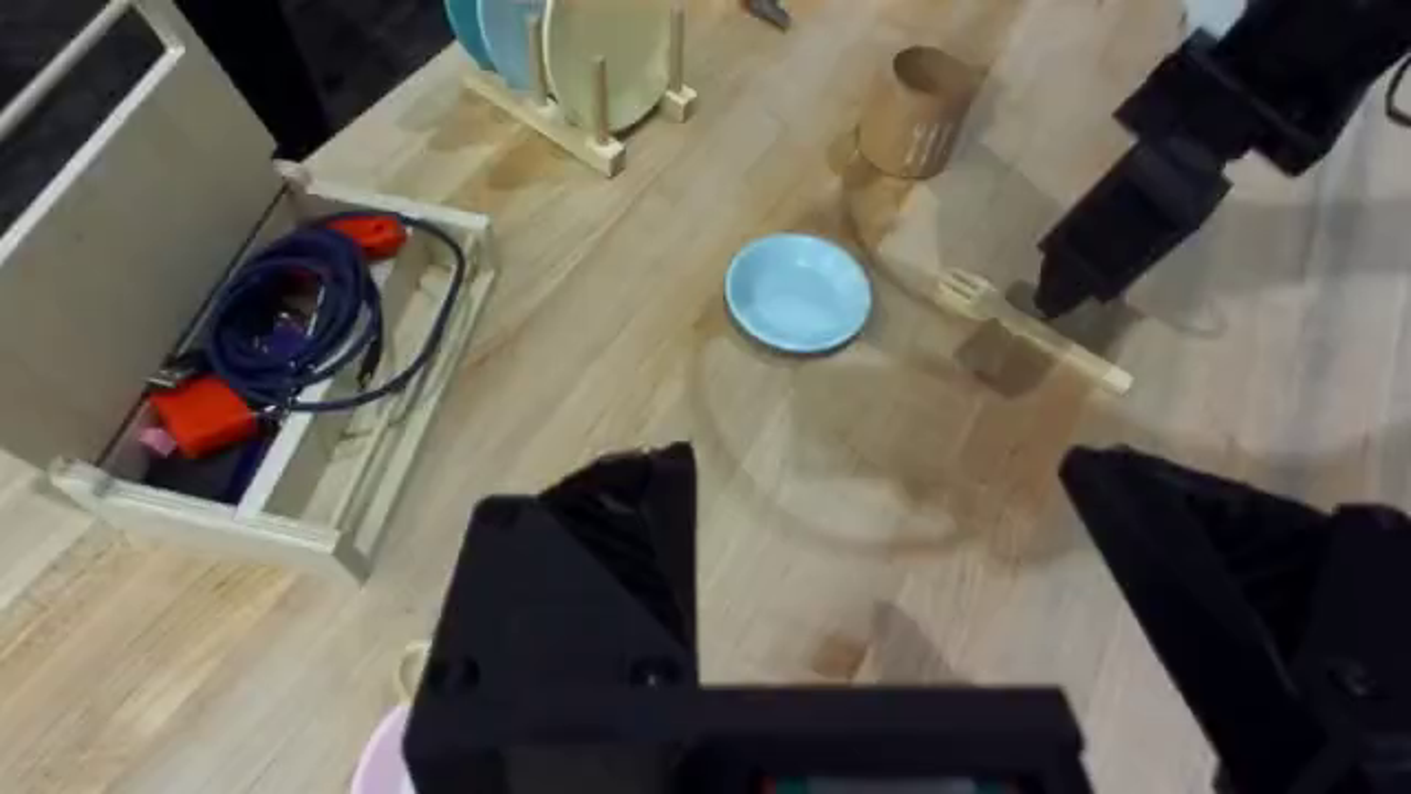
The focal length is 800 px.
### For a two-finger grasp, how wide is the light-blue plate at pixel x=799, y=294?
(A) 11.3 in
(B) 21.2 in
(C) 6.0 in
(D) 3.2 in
(D) 3.2 in

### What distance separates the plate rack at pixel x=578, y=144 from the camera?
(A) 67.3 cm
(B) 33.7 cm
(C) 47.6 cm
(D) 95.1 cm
(C) 47.6 cm

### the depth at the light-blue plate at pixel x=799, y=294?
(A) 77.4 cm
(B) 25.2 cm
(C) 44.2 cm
(C) 44.2 cm

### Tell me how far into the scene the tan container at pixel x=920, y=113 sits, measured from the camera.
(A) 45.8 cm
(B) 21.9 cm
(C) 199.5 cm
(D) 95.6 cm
(A) 45.8 cm

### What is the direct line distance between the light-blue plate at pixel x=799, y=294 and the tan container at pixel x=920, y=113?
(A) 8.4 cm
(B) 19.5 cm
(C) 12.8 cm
(C) 12.8 cm

